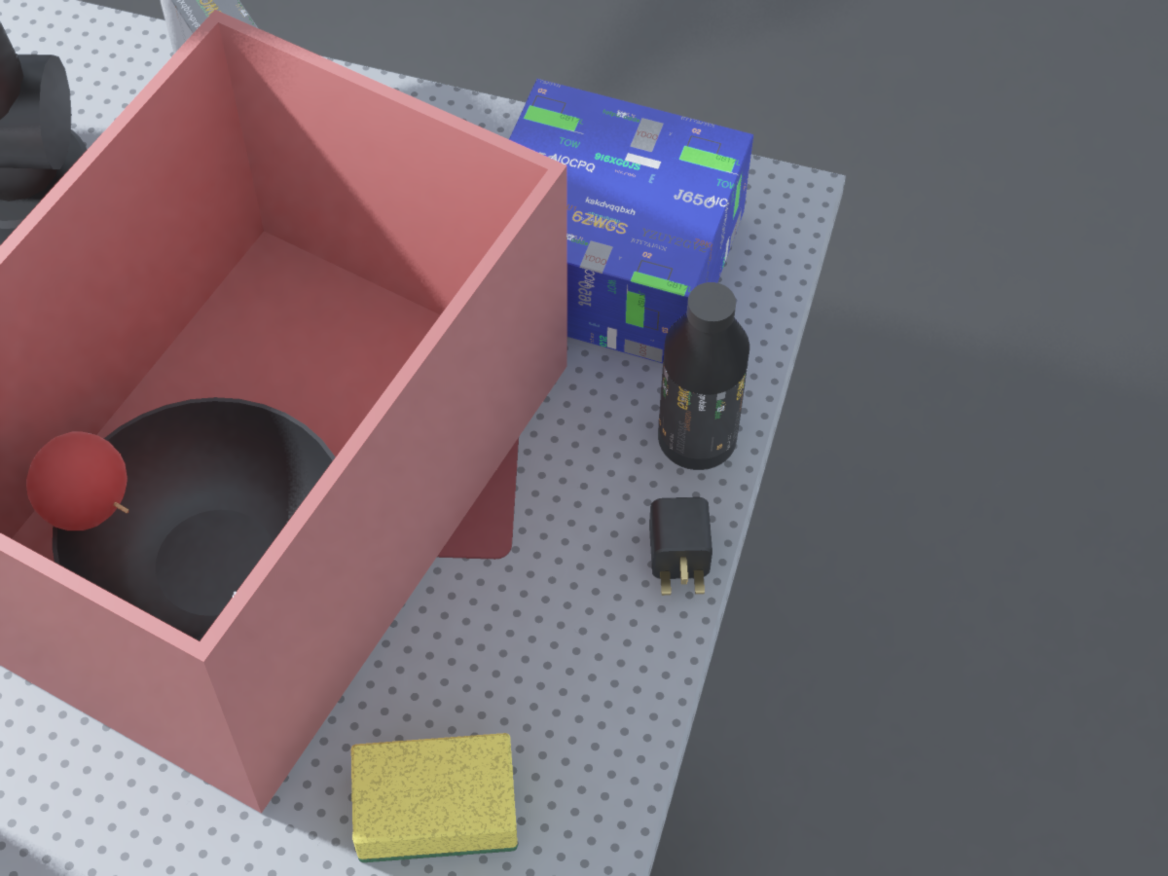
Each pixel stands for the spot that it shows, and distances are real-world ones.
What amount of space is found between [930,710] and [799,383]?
41.1 centimetres

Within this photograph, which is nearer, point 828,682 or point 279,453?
point 279,453

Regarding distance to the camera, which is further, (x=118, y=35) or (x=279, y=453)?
(x=118, y=35)

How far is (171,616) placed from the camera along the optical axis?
124.4 centimetres

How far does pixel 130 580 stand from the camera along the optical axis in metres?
1.254

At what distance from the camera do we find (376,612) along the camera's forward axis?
3.986ft

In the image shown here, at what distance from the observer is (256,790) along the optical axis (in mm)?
1158

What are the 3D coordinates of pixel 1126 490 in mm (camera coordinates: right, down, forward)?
(589, 57, 2090)

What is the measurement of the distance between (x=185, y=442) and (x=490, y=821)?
0.337 meters

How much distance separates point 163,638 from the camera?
1.003 metres

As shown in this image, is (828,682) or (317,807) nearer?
(317,807)

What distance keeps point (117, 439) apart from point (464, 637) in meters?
0.261

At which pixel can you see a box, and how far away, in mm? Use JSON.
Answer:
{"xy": [637, 209], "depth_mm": 1320}

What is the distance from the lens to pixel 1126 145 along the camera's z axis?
2344 mm

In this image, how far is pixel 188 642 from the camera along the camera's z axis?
1002 mm

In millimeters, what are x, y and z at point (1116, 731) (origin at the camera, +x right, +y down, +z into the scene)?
(538, 296, 1943)

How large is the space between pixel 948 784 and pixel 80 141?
3.433ft

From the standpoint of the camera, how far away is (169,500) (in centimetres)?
128.5

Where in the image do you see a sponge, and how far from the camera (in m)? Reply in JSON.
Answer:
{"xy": [433, 797], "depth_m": 1.154}
